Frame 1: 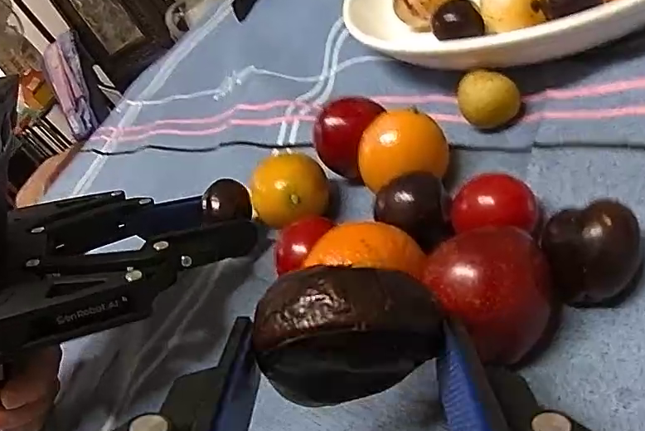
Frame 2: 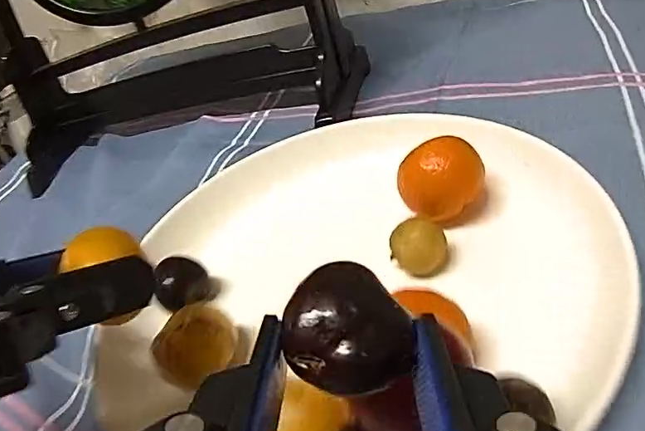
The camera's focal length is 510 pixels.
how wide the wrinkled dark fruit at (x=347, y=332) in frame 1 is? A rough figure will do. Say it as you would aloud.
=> Four centimetres
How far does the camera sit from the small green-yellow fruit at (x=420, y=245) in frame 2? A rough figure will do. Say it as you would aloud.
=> Twenty-four centimetres
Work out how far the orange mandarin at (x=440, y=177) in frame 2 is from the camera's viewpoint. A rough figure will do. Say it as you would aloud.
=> Twenty-five centimetres
